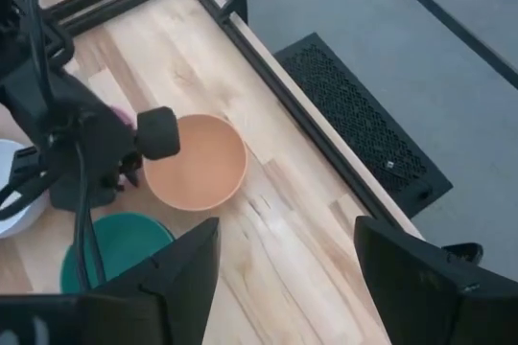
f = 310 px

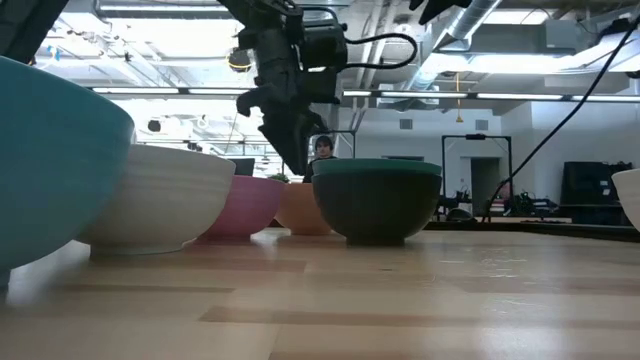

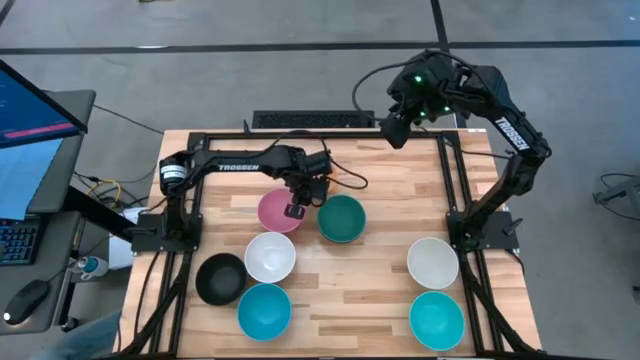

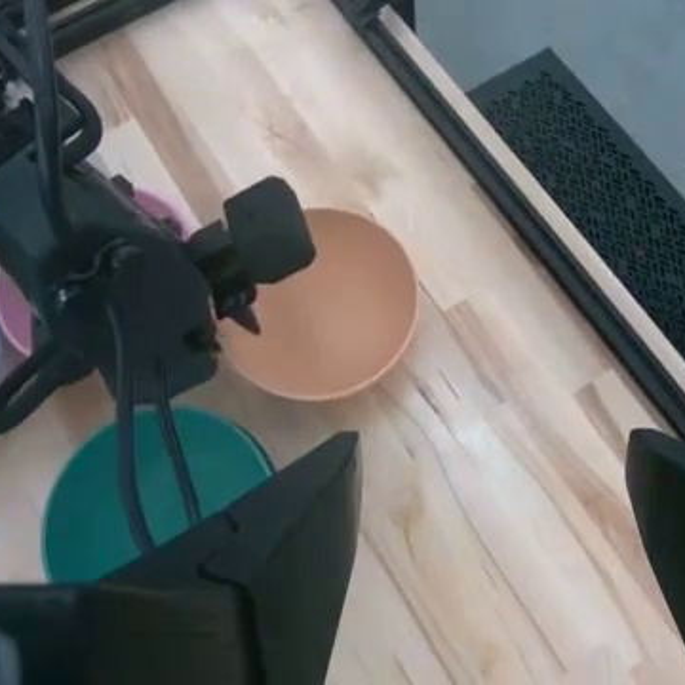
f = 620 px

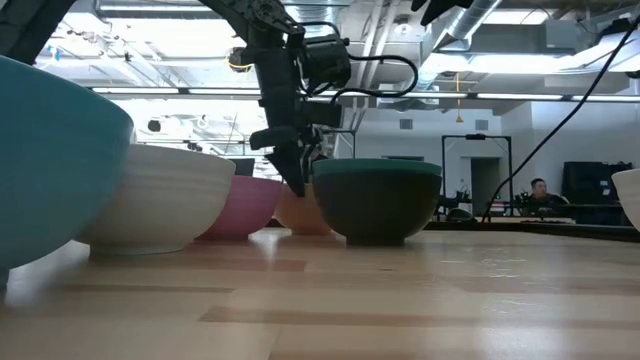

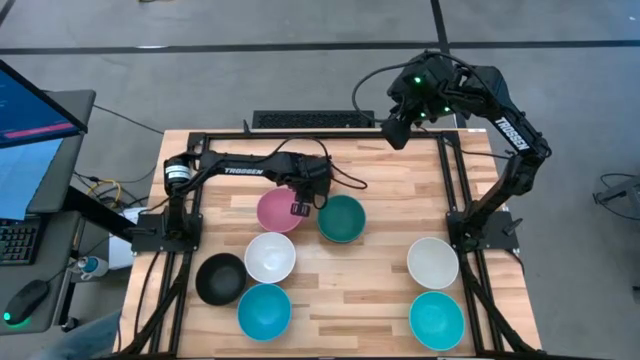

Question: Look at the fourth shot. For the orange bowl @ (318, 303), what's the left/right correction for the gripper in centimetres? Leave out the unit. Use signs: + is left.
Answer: 11.0

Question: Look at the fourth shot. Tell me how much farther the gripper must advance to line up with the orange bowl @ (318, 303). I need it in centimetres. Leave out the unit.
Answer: 40.0

